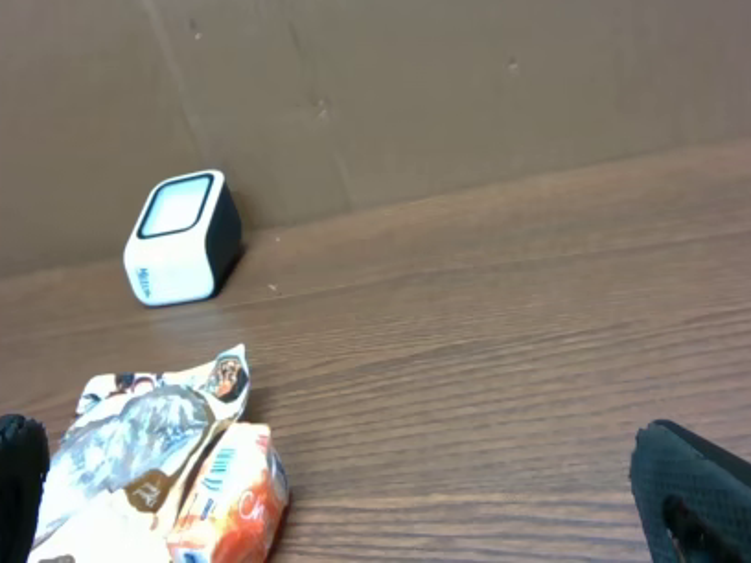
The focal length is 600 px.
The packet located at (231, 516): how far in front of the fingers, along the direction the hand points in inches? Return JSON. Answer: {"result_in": 4.9}
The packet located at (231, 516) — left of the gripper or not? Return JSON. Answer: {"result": true}
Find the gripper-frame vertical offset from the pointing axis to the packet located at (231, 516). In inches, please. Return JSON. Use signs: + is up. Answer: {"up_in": -6.5}
